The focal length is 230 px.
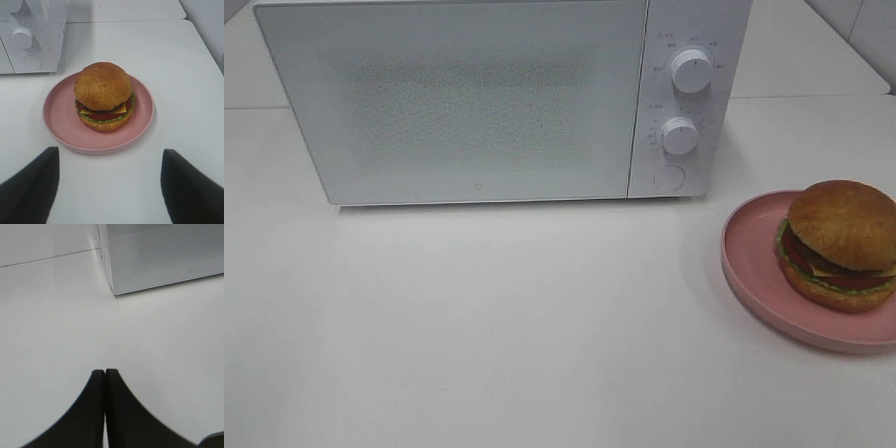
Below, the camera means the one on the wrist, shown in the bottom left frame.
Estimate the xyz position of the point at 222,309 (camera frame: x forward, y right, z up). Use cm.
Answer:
(47.8, 22.4, 5.5)

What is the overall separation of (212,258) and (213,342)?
0.188 metres

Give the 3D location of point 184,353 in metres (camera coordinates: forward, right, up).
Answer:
(0.421, 0.131, -0.030)

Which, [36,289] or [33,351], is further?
[36,289]

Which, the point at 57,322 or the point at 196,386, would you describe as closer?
the point at 196,386

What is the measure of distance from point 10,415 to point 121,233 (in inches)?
14.41

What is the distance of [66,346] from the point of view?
460 millimetres

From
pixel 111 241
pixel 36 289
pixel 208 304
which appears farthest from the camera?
pixel 36 289

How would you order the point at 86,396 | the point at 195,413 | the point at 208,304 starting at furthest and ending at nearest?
the point at 208,304 > the point at 195,413 > the point at 86,396

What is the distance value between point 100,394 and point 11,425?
340 millimetres

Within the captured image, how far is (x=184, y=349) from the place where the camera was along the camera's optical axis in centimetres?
42.6

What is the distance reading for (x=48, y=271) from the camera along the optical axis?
63.4 centimetres

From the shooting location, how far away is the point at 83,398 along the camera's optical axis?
8.8 centimetres

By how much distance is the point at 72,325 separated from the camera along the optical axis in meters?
0.494

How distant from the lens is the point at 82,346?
17.93 inches

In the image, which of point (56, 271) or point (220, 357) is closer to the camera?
point (220, 357)

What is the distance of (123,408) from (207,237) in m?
0.463

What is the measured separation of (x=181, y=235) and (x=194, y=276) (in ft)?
0.378

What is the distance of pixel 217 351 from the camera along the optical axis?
41.6cm

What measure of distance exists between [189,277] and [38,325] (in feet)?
1.163

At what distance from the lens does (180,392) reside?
376mm

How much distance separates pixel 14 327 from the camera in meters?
0.509

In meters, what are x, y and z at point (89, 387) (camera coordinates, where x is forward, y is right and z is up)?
(0.097, -0.009, -0.021)
